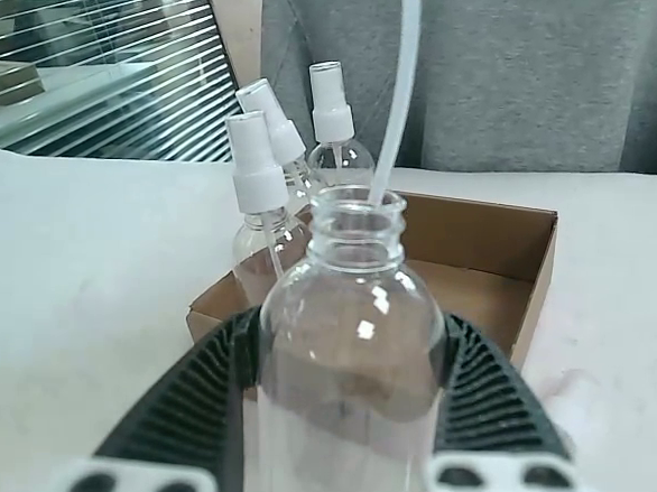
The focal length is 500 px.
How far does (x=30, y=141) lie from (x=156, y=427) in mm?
945

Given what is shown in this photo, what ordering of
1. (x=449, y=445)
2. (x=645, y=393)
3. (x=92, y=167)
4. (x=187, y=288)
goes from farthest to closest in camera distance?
(x=92, y=167)
(x=187, y=288)
(x=645, y=393)
(x=449, y=445)

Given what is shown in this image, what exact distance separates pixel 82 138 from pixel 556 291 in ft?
3.045

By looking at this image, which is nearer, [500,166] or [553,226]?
[553,226]

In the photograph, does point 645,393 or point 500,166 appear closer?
point 645,393

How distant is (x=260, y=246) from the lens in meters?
0.237

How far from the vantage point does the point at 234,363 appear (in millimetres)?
113

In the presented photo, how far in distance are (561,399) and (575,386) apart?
1.2cm

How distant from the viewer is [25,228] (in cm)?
50.5

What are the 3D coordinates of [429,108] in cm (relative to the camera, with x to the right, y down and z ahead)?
(9.5, -12.9, 46.9)

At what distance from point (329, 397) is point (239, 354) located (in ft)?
0.075

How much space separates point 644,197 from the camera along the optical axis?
38.4 centimetres

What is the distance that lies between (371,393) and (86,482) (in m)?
0.057

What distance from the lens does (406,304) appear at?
0.115 metres

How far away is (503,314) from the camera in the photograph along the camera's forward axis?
0.308 metres

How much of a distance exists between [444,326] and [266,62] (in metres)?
0.475

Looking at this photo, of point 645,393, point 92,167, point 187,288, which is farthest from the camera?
point 92,167

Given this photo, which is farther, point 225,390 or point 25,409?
point 25,409

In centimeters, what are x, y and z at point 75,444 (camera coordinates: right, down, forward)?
(-13.5, 10.6, 27.7)

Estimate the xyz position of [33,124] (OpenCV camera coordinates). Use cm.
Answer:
(-50.5, -20.8, 88.4)

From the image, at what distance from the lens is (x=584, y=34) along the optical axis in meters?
0.389

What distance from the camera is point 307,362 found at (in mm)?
112

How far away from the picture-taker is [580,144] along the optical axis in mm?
432
